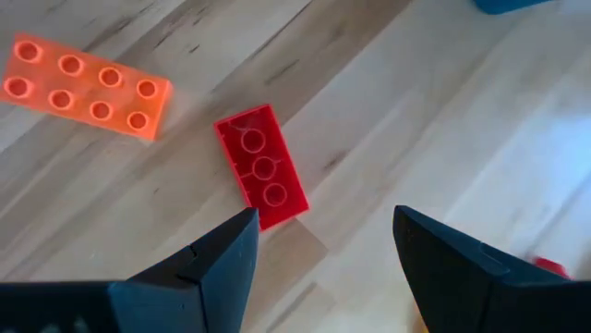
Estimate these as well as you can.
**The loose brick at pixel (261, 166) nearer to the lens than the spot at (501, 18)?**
yes

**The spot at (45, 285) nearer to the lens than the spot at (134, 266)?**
yes

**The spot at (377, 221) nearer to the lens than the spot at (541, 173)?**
yes

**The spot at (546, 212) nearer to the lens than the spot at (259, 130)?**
no

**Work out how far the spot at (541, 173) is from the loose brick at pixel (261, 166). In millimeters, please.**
~249 mm

